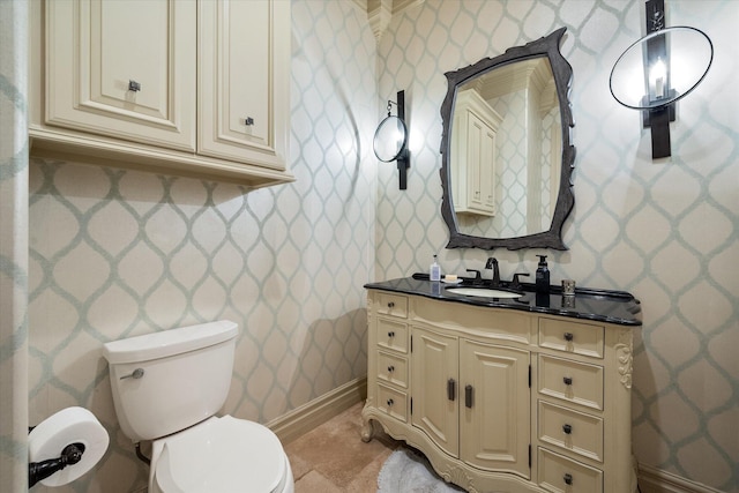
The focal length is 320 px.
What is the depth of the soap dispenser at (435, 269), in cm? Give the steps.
Opposite edges: (435, 254), (435, 281)
Actual size ~ 16.7 cm
Size in pixels = 281 - 254 = 27 px
Depth = focal length * actual size / size in pixels = 320 * 16.7 / 27 = 197.9 cm
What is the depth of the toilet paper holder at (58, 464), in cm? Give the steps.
Opposite edges: (28, 476), (84, 446)
Actual size ~ 12.6 cm
Size in pixels = sqrt((84 - 28)**2 + (476 - 446)**2) = 64 px
Depth = focal length * actual size / size in pixels = 320 * 12.6 / 64 = 63.0 cm
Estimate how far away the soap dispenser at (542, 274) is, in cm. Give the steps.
Opposite edges: (542, 254), (542, 293)
Actual size ~ 18.7 cm
Size in pixels = 293 - 254 = 39 px
Depth = focal length * actual size / size in pixels = 320 * 18.7 / 39 = 153.4 cm
